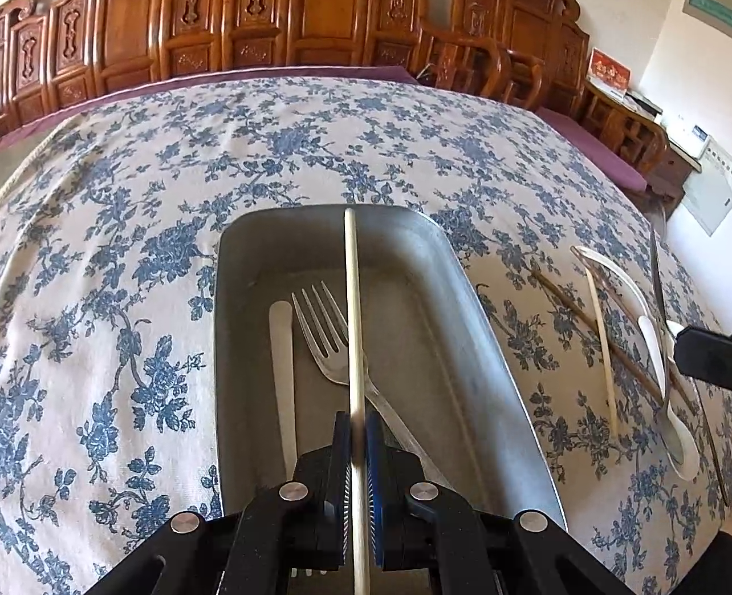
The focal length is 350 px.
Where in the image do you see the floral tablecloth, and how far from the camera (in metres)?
(74, 302), 0.186 metres

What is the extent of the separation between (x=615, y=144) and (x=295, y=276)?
150.4 cm

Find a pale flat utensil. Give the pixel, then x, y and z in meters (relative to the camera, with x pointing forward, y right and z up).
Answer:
[283, 370], at (0.175, -0.043, -0.037)

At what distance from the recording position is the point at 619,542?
0.443ft

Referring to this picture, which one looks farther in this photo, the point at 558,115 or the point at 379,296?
the point at 558,115

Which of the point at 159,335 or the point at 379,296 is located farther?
the point at 379,296

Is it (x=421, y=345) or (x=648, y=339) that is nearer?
(x=421, y=345)

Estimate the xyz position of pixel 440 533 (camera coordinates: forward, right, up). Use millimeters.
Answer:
(60, 16, -49)

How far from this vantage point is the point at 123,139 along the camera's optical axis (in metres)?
0.345

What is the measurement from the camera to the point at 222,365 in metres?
0.131

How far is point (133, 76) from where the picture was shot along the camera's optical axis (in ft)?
2.768

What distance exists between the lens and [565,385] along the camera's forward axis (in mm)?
206

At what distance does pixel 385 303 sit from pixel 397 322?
0.015 metres

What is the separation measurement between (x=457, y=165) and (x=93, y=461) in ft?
1.367

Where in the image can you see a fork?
(322, 327)

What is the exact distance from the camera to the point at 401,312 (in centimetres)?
21.9

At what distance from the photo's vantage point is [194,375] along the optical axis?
0.173 metres

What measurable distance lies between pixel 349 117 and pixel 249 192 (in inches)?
8.62

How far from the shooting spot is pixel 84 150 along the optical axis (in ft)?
1.075

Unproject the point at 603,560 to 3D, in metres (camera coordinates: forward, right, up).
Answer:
(0.128, 0.146, -0.151)

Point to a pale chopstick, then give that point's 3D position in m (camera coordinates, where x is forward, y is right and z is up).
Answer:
[354,313], at (0.140, -0.005, -0.006)
